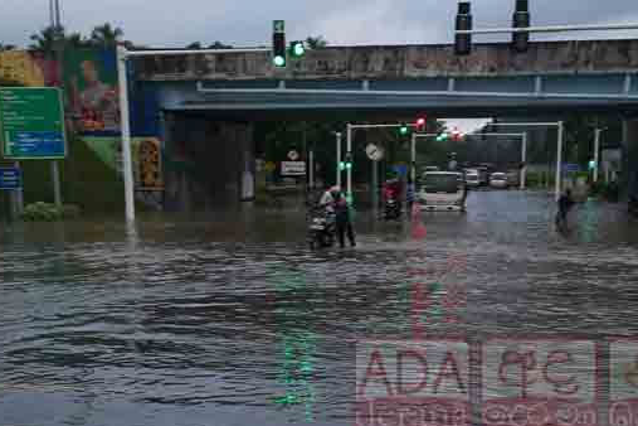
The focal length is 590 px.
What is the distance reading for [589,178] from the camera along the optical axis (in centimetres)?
6316

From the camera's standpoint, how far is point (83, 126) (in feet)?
101

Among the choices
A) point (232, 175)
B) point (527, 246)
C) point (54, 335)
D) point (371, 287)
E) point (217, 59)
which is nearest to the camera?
point (54, 335)

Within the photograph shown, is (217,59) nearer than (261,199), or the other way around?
(217,59)

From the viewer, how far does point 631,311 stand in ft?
25.2

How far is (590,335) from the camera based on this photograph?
21.6ft

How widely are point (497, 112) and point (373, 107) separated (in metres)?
7.14

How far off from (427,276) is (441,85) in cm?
1848

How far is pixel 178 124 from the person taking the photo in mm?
31466

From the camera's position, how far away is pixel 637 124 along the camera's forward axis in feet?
107

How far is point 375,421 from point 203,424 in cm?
130

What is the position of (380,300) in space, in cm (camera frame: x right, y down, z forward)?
(91, 129, 864)

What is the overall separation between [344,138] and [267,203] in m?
24.0

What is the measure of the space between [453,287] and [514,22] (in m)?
8.34

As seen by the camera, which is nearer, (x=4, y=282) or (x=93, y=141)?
(x=4, y=282)

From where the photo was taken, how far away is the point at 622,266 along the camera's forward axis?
11449mm

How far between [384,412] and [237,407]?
3.88 feet

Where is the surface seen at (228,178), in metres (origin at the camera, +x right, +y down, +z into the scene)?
(-5.63, -2.16, 37.25)

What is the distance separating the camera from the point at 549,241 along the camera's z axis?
15.9 meters

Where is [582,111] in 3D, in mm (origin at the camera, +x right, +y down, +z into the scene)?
(13963, -5380, 30593)

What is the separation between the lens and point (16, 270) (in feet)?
39.7

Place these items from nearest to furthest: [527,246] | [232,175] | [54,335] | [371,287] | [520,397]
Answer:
1. [520,397]
2. [54,335]
3. [371,287]
4. [527,246]
5. [232,175]

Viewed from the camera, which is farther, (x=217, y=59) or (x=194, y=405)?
(x=217, y=59)
